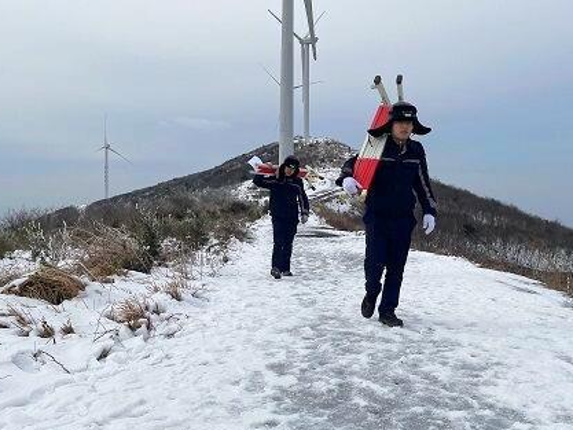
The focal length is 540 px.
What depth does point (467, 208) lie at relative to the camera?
36977 millimetres

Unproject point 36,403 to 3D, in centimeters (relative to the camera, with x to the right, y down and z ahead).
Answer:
(-154, 116, 357)

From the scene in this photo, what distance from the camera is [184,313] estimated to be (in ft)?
19.3

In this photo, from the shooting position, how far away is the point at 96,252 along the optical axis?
8200 mm

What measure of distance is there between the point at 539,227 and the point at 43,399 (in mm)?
37243

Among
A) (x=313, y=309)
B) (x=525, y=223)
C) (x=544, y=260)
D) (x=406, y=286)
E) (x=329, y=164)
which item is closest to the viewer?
(x=313, y=309)

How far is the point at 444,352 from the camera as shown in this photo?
4.61m

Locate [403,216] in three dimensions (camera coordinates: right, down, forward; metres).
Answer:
(1.23, 0.01, 5.64)

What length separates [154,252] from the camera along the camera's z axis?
357 inches

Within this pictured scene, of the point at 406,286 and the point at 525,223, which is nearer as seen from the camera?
the point at 406,286

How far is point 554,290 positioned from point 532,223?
103ft

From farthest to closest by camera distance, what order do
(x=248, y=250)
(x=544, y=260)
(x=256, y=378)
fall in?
(x=544, y=260) → (x=248, y=250) → (x=256, y=378)

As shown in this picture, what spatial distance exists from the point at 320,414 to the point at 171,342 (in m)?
1.99

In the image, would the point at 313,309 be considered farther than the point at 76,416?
Yes

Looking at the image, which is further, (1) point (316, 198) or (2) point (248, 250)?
(1) point (316, 198)

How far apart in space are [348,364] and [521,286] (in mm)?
5543

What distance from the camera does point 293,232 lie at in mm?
8802

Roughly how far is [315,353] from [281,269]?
13.9ft

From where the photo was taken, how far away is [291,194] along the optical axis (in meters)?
9.10

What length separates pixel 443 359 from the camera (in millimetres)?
4422

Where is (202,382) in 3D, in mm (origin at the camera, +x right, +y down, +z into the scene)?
(-579, 1169, 3918)

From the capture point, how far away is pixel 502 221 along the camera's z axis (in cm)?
3430

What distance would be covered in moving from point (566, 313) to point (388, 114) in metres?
3.42
